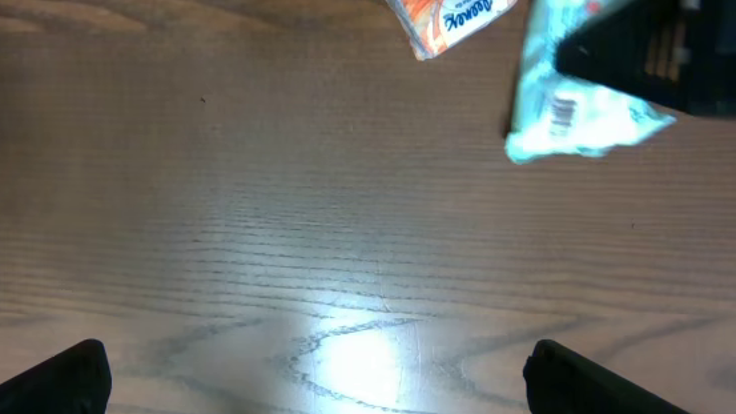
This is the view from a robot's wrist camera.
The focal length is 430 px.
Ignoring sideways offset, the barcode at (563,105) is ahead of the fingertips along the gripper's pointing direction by 6.6 in.
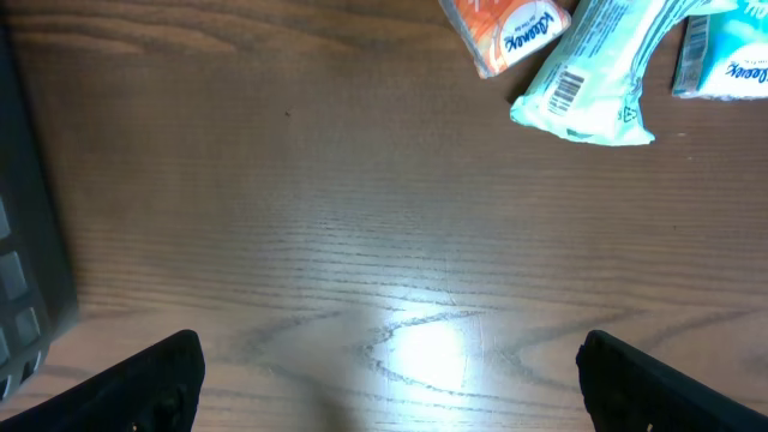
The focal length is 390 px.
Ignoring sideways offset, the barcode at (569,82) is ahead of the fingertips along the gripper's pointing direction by 6.2 in.
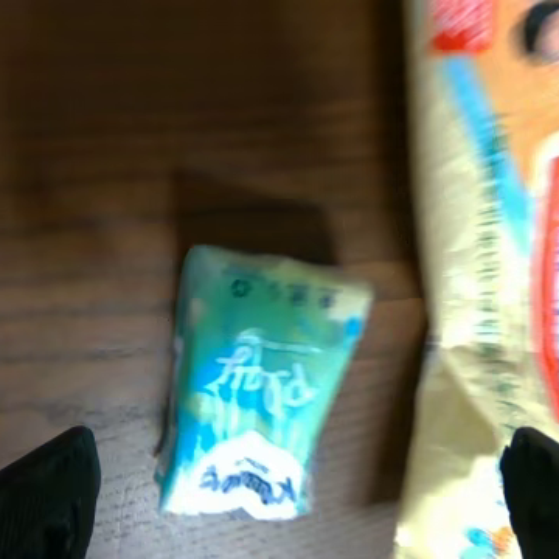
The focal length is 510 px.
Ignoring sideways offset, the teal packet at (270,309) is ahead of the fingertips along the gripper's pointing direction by 1.7 in.
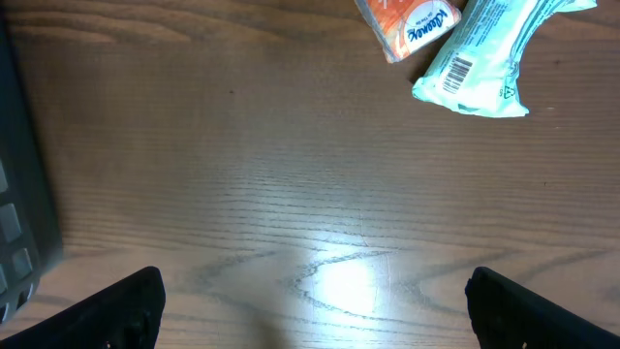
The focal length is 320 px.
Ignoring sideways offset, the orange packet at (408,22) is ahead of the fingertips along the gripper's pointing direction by 6.3 in.
